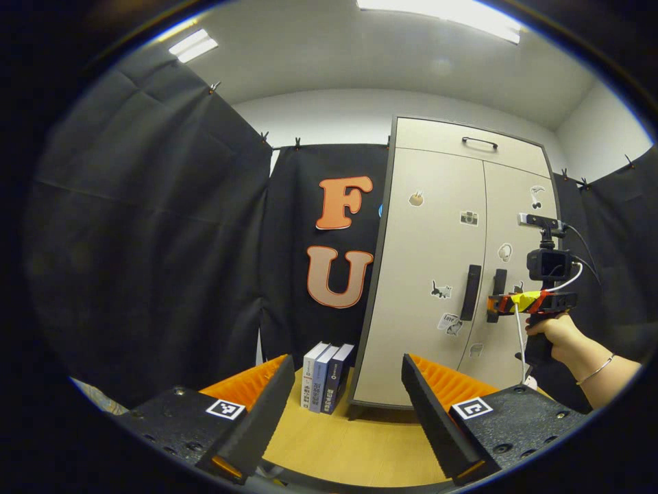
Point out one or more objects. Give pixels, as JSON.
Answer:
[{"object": "yellowish wood floor", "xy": [351, 446]}]

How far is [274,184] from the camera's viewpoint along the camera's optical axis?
1.188 m

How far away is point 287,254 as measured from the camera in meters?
1.155

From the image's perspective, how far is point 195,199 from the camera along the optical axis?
0.701m

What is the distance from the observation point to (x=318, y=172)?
114.2 cm

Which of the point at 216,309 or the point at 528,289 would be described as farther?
the point at 216,309

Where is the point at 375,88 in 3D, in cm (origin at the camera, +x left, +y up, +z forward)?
(-35.6, 157.8, 140.7)

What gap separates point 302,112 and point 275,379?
193.7 centimetres

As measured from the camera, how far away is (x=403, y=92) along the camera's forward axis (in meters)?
1.330

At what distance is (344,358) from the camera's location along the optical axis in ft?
1.860

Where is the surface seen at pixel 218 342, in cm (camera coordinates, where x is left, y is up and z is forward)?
(51.8, -48.8, 82.6)

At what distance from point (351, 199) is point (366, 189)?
0.304 feet

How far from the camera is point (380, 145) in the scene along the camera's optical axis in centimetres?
104.8

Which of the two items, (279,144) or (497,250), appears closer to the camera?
(497,250)

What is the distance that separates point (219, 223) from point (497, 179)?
1016 mm

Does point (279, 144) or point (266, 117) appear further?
point (266, 117)

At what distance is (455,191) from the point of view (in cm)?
47.8

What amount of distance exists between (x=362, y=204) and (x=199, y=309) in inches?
35.51
